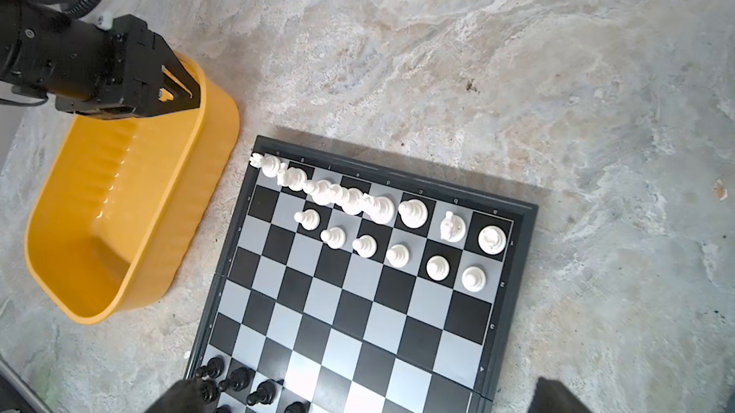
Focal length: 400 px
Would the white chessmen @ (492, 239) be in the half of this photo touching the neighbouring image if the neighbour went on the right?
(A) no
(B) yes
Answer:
(B)
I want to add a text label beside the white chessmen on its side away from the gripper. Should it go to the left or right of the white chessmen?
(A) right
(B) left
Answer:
(A)
